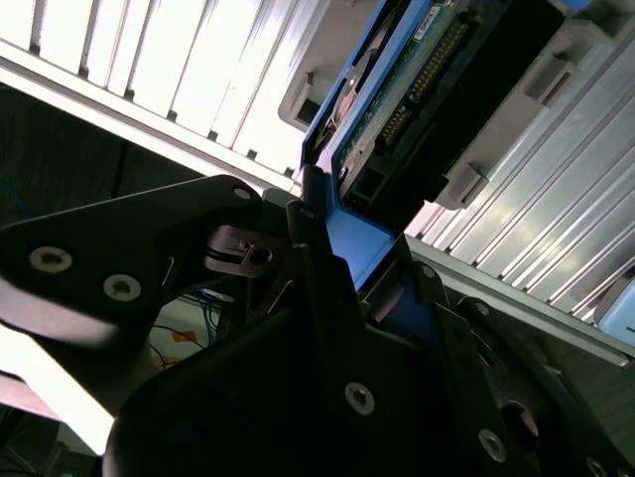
Which is closer: the spot at (19, 134), the spot at (366, 225)?
(A) the spot at (19, 134)
(B) the spot at (366, 225)
(B)
Out of the spot at (618, 46) and the spot at (376, 246), which is closer in?
(A) the spot at (618, 46)
(B) the spot at (376, 246)
(B)
How far back from the lens is the spot at (206, 317)?
(A) 136.9 cm
(B) 243.0 cm
(A)
From where the camera is, is the spot at (92, 219) the more distant one compared to the spot at (60, 142)?
(A) No
(B) Yes
(A)
